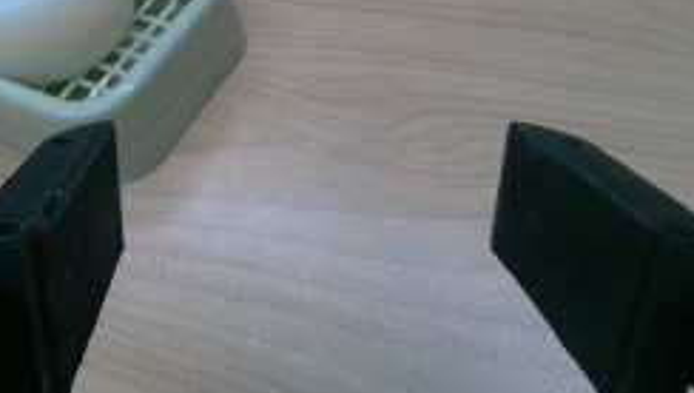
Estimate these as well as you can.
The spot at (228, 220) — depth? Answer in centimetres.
approx. 18.4 centimetres
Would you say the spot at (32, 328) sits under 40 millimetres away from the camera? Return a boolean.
false
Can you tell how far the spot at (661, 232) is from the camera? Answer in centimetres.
approx. 7.6 centimetres
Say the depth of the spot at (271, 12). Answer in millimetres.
approx. 234 millimetres
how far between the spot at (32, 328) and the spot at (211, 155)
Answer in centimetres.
approx. 13.3 centimetres
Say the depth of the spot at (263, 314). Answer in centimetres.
approx. 16.9 centimetres
